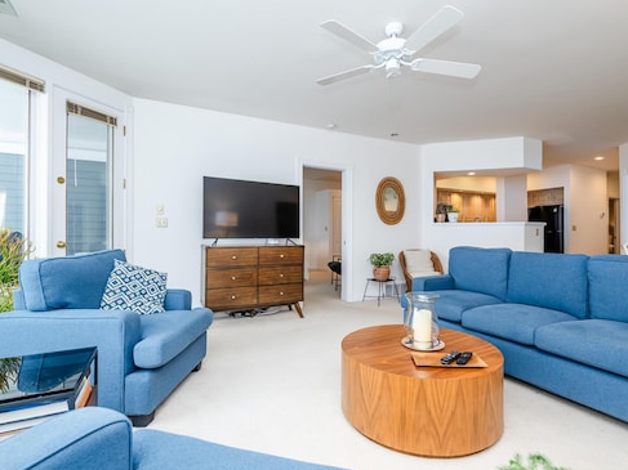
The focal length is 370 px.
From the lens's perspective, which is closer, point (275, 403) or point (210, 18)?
point (275, 403)

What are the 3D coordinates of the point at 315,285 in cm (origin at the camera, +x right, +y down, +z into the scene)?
(4, 101, 736)

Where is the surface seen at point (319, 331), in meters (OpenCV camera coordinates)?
(0.06, 1.02, 3.88)

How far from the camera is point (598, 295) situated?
2406 millimetres

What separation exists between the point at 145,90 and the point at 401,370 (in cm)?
393

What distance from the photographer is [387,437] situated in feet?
5.67

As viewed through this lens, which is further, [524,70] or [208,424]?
[524,70]

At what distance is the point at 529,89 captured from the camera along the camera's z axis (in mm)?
3700

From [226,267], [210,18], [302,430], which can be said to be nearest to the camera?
[302,430]

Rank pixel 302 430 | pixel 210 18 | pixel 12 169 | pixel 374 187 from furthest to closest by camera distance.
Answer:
pixel 374 187 → pixel 12 169 → pixel 210 18 → pixel 302 430

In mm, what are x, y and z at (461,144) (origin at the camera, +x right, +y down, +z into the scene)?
(2422, -1480, 5905)

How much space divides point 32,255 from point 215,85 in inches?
90.8

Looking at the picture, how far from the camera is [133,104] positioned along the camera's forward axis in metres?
4.30

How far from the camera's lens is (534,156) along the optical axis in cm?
562

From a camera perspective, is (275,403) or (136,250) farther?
(136,250)

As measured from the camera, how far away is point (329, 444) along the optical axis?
179cm

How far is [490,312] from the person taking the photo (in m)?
2.64

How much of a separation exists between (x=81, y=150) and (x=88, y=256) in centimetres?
182

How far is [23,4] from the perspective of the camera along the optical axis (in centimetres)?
259

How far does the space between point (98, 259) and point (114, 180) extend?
5.95ft

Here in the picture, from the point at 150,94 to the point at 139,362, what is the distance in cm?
327

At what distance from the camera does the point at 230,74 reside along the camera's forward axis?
11.7 feet

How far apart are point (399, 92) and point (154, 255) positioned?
10.9 ft
